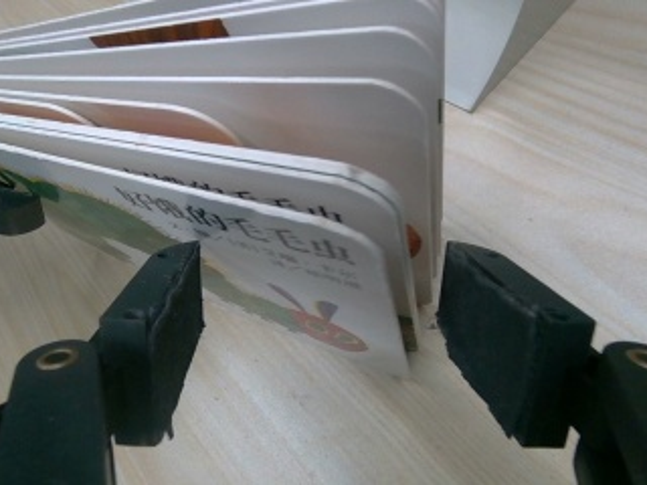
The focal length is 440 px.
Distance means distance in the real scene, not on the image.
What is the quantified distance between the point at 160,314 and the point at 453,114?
7.47 inches

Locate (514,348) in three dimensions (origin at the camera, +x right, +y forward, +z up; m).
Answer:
(0.032, 0.077, -0.018)

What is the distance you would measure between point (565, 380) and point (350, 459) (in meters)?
0.120

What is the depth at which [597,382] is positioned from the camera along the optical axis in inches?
2.75

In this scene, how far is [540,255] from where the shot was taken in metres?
0.185

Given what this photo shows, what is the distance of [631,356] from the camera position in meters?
0.071

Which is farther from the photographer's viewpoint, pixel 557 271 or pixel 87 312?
pixel 87 312

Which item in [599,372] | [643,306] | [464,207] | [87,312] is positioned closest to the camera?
[599,372]

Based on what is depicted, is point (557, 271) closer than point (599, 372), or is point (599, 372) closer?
point (599, 372)

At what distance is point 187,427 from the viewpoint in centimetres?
19.0

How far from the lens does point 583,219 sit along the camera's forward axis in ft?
0.613

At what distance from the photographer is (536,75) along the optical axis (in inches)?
8.51

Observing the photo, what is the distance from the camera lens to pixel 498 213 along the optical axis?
19.6cm

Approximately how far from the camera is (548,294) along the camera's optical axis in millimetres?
78

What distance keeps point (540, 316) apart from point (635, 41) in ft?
0.665

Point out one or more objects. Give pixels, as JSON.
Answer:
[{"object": "illustrated cover", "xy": [259, 251]}]

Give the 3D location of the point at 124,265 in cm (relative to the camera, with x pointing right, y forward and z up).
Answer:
(-10.9, 23.1, -1.3)

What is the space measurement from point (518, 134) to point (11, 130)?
20.0 cm
